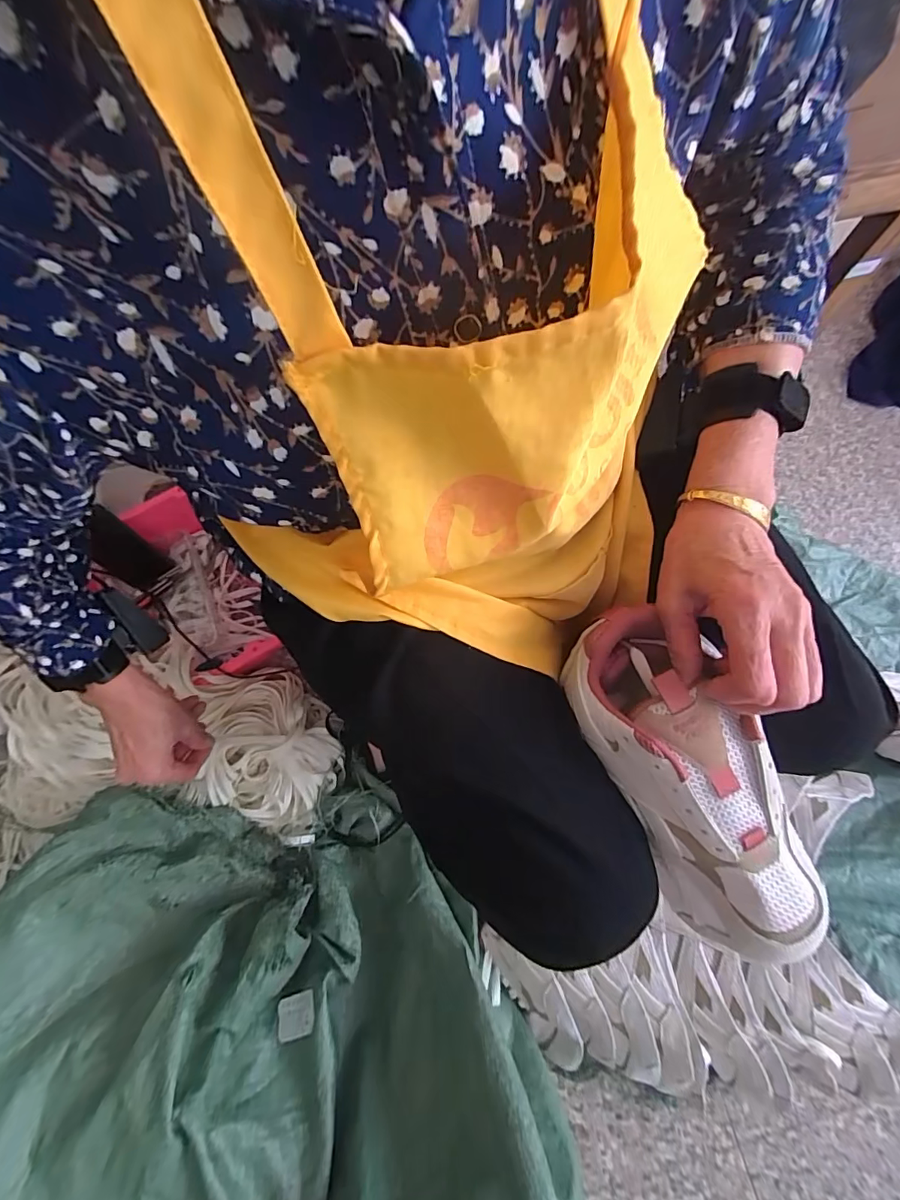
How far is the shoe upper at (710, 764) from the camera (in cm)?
31.0
